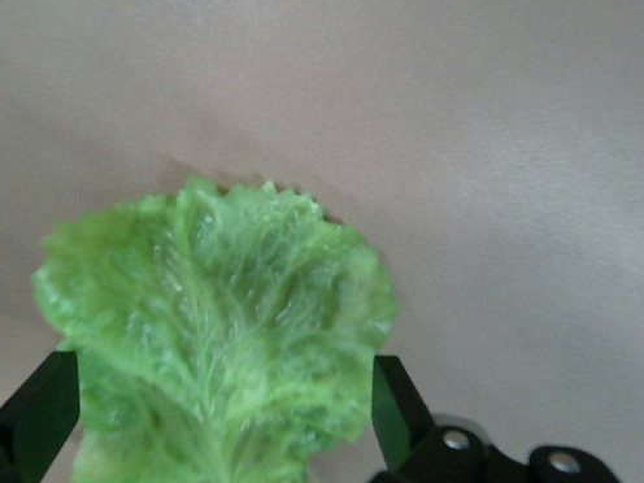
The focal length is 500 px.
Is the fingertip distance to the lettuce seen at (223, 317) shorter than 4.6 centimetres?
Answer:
yep
